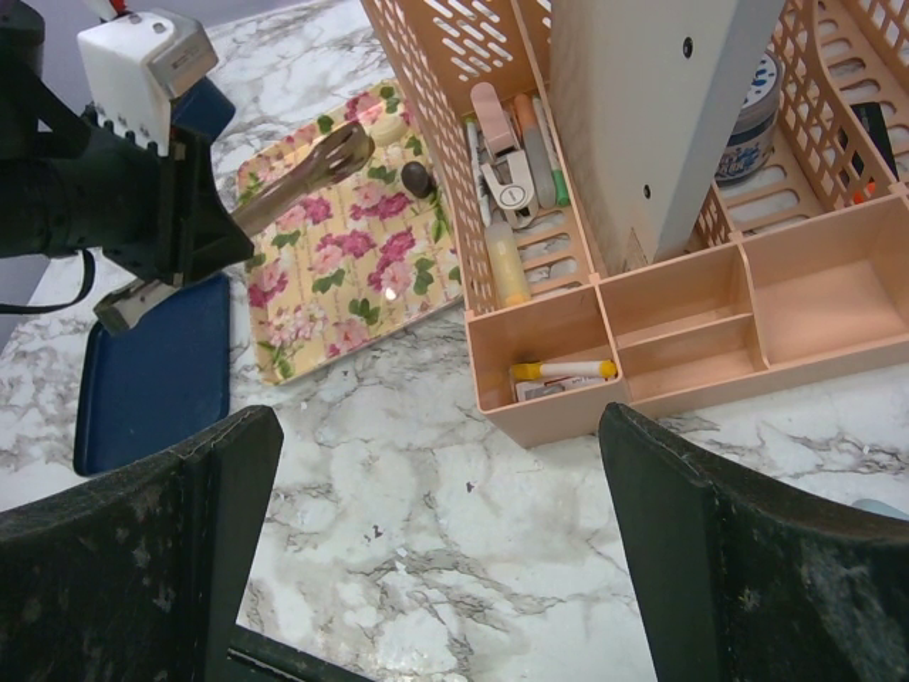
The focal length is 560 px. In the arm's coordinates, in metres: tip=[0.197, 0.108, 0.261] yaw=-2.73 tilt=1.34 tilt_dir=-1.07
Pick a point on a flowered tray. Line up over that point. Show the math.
Flowered tray: at (358, 262)
Going straight down, the gripper lands at: (591, 533)
Error right in the image ≈ -0.183 m
Error up in the image ≈ 0.250 m
Image right, in the arm's axes = (cos(yaw), sin(yaw)) = (cos(-2.73), sin(-2.73)) = (-0.916, -0.400)
Image up, in the arm's axes = (-sin(yaw), cos(yaw)) = (0.400, -0.916)
Move = error right · image right + error up · image up = -0.183 · (-0.916, -0.400) + 0.250 · (0.400, -0.916) = (0.268, -0.156) m
Goal = tip + move = (0.197, 0.108) + (0.268, -0.156) = (0.465, -0.048) m
Distance to move = √(0.268² + (-0.156)²) = 0.310 m
Lined up before moving (within 0.02 m)? 0.310 ≥ 0.02, so no
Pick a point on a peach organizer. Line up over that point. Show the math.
Peach organizer: at (787, 297)
Going straight down, the gripper lands at: (591, 533)
Error right in the image ≈ 0.142 m
Error up in the image ≈ 0.130 m
Image right, in the arm's axes = (cos(yaw), sin(yaw)) = (cos(-2.73), sin(-2.73)) = (-0.916, -0.400)
Image up, in the arm's axes = (-sin(yaw), cos(yaw)) = (0.400, -0.916)
Move = error right · image right + error up · image up = 0.142 · (-0.916, -0.400) + 0.130 · (0.400, -0.916) = (-0.078, -0.176) m
Goal = tip + move = (0.197, 0.108) + (-0.078, -0.176) = (0.119, -0.068) m
Distance to move = √((-0.078)² + (-0.176)²) = 0.193 m
Lined up before moving (within 0.02 m)? 0.193 ≥ 0.02, so no
